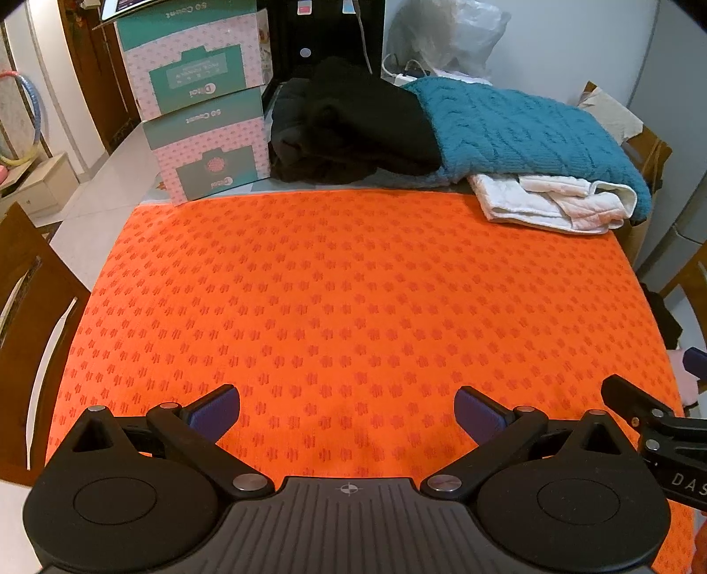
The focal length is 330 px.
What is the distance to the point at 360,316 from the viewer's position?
33.4cm

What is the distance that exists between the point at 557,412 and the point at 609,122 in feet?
3.463

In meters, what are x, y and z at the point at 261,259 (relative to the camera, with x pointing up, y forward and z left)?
(0.057, 0.372, 0.105)

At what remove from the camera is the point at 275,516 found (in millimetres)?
51

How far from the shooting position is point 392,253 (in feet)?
1.248

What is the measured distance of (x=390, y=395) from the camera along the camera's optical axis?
0.289 meters

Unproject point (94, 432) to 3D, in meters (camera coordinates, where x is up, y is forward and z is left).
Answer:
(-0.037, 0.072, 0.078)

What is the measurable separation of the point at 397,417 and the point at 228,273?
0.795ft

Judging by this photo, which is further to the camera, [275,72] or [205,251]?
[275,72]

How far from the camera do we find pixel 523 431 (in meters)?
0.081

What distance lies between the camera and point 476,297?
350 millimetres

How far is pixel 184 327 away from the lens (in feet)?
1.055

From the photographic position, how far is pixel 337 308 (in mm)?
338

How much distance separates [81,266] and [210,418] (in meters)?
1.916

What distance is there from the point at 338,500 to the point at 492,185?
435 millimetres

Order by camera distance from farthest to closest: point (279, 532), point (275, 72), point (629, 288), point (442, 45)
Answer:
1. point (275, 72)
2. point (442, 45)
3. point (629, 288)
4. point (279, 532)

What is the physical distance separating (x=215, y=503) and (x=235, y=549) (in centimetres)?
1.4

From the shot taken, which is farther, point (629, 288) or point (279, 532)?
point (629, 288)

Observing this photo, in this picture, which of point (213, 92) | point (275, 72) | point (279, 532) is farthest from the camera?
point (275, 72)

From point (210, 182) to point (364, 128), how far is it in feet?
0.768

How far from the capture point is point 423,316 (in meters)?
0.334

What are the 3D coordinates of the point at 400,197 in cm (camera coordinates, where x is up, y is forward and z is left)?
(15.4, 44.0, -6.7)

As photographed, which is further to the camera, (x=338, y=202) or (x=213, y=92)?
(x=338, y=202)
